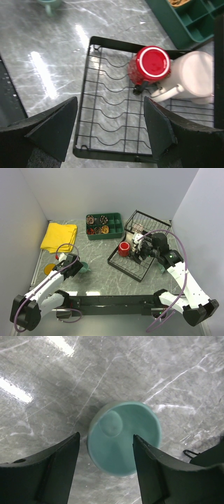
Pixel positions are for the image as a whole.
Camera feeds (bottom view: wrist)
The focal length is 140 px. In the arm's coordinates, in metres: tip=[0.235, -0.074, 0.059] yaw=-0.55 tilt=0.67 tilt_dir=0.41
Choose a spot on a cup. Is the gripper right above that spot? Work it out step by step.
Cup: pixel (124, 437)
Where the gripper would land: (92, 422)
Offset right in the picture ≈ 0.045 m
Offset up in the picture ≈ -0.027 m
Picture right, in the arm's axes = (cos(yaw), sin(yaw)) = (cos(-0.55), sin(-0.55)) = (0.853, -0.523)
Picture up, in the arm's axes = (-sin(yaw), cos(yaw)) = (0.523, 0.853)
Move = offset right × picture right + offset up × picture up = 0.045 × (0.853, -0.523) + (-0.027) × (0.523, 0.853) = (0.024, -0.047) m
Target = tip + move = (0.235, -0.074) + (0.024, -0.047) = (0.259, -0.121) m
Distance to move = √(0.024² + (-0.047)²) = 0.053 m
Lined up (within 0.02 m)? 0.053 ≥ 0.02, so no
